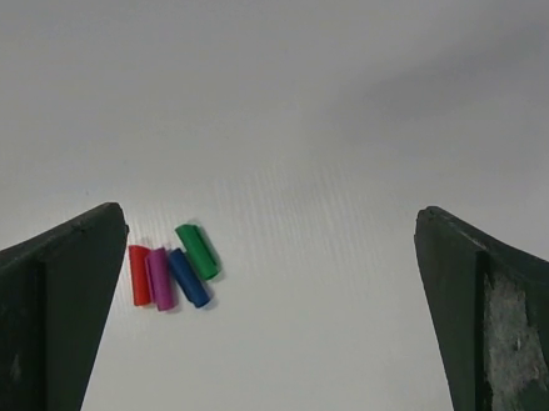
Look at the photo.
Is the gap between the gripper fingertips and the blue cap at pixel column 194, row 290 larger than 6 in, measured in a straight line? (yes/no) Yes
Direction to move the magenta cap at pixel column 158, row 259 so it's aligned with the gripper (right/left, image frame)? Right
